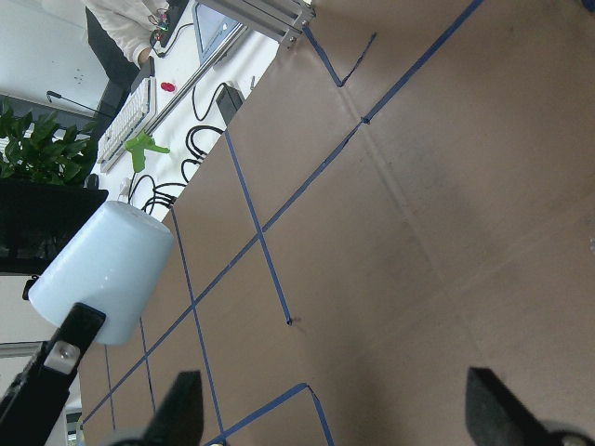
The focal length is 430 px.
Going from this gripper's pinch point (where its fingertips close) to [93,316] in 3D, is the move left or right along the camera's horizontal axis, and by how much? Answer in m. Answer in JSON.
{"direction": "left", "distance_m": 0.164}

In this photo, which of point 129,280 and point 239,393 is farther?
point 239,393

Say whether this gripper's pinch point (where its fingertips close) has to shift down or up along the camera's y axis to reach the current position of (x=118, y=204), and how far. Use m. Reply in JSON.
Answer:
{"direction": "up", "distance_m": 0.072}

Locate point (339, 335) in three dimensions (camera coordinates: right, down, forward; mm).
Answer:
(51, 142, 544)

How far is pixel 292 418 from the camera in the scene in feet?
1.943

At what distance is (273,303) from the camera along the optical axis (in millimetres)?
648

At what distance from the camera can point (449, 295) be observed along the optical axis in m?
0.440

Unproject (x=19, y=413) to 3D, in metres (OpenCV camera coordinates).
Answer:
(-0.178, 0.121, 0.273)

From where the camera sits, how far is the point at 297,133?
65.0 cm

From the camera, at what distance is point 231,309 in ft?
2.392

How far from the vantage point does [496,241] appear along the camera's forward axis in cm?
41.1

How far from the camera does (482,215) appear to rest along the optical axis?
1.390 feet

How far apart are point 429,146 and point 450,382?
0.248 meters

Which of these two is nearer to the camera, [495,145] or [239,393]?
[495,145]

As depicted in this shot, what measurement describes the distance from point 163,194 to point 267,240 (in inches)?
18.42

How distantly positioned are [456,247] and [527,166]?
0.331ft

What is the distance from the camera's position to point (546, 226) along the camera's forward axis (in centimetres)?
37.9

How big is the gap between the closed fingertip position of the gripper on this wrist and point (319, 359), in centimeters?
42.4

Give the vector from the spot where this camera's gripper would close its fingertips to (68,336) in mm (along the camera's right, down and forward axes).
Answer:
(-177, 24, 148)

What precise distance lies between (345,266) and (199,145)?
0.561 meters

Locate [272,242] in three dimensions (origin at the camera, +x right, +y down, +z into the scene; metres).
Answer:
(-0.041, 0.031, 0.666)

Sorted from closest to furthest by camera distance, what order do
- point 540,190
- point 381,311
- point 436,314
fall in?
1. point 540,190
2. point 436,314
3. point 381,311

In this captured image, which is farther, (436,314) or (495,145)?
(436,314)

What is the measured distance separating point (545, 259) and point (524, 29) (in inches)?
8.69

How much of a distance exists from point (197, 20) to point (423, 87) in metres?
0.785

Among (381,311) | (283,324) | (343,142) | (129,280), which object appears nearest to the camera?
(129,280)

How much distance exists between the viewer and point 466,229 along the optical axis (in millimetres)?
434
